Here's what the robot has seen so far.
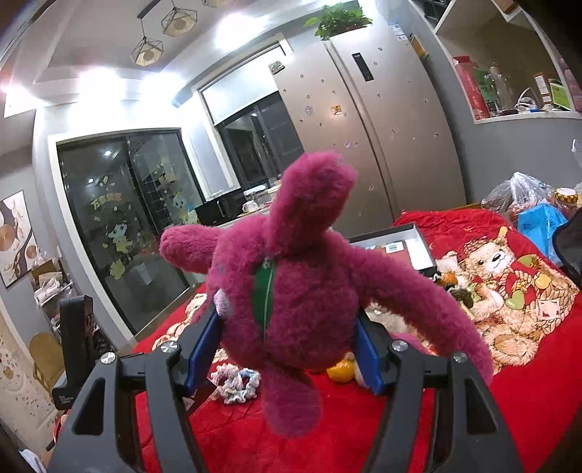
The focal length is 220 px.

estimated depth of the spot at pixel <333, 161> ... 7.9 centimetres
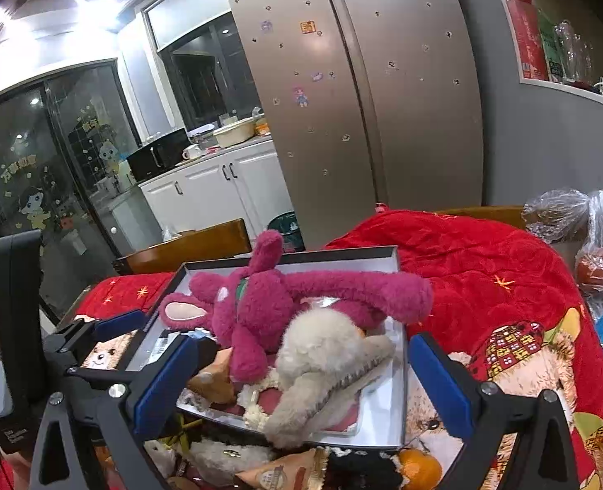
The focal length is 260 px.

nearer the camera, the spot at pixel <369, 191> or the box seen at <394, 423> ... the box seen at <394, 423>
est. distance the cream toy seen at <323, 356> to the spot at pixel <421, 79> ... 100.9 centimetres
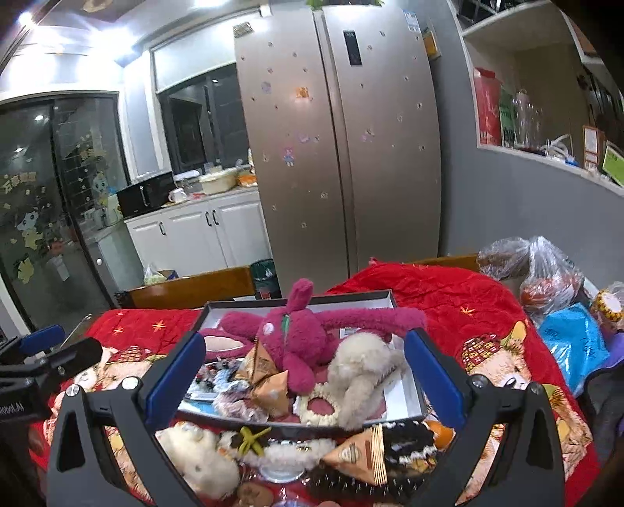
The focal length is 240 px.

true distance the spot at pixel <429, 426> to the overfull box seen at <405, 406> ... 4.7 centimetres
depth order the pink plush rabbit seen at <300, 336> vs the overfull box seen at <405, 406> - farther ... the pink plush rabbit
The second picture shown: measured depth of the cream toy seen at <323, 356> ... 14.7 centimetres
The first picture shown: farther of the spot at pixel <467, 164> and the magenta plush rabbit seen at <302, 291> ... the spot at pixel <467, 164>
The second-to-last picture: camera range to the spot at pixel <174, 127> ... 180.1 centimetres
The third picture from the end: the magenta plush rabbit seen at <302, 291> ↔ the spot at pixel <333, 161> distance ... 5.4 centimetres
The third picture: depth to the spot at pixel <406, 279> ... 38.7 centimetres
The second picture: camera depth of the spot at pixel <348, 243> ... 35.8 centimetres
